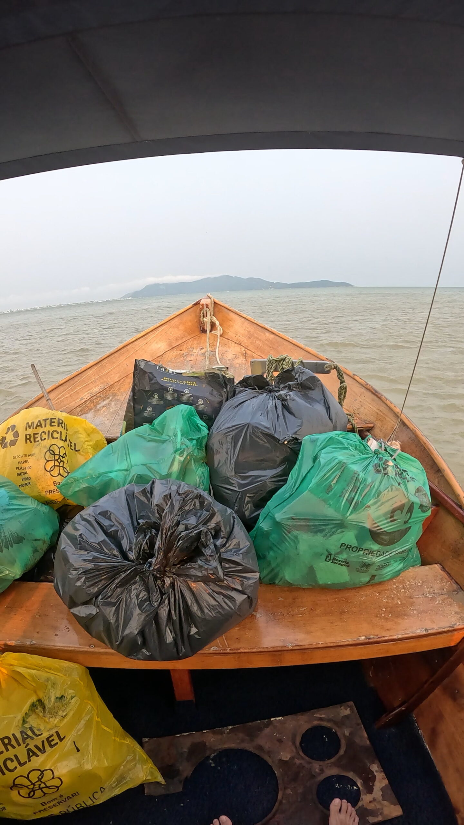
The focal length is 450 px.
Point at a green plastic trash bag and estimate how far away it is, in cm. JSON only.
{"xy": [343, 515], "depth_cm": 120.5}
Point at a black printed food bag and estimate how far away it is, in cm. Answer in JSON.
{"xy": [174, 392], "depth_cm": 178.5}
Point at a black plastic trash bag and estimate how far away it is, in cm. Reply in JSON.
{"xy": [157, 570], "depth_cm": 104.0}
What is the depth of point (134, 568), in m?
1.05
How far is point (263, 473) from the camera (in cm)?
142.6
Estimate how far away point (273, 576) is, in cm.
132.9
